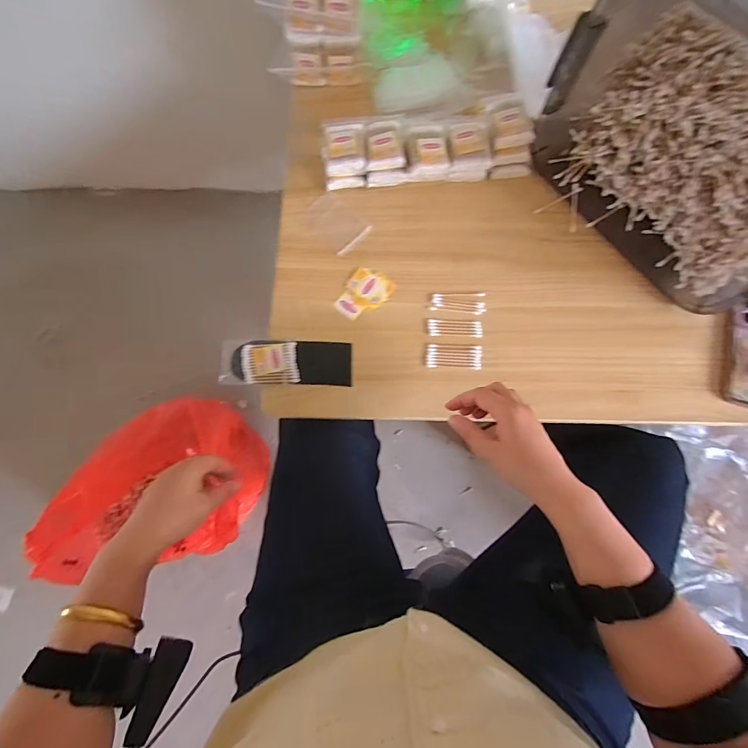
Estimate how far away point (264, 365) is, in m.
0.534
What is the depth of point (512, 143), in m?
0.569
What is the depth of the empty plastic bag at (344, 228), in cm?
59.5
